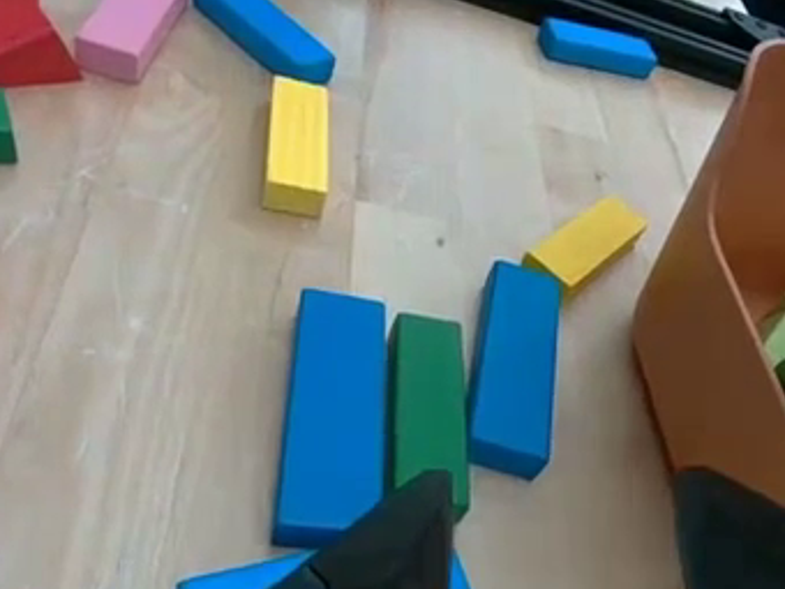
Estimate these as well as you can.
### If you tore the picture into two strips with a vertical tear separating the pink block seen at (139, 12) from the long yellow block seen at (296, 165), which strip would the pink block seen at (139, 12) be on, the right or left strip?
Left.

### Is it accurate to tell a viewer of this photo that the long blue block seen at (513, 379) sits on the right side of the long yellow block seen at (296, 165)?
Yes.

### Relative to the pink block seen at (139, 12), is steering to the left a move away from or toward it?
Toward.

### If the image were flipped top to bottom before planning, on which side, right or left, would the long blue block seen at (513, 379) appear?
Right.

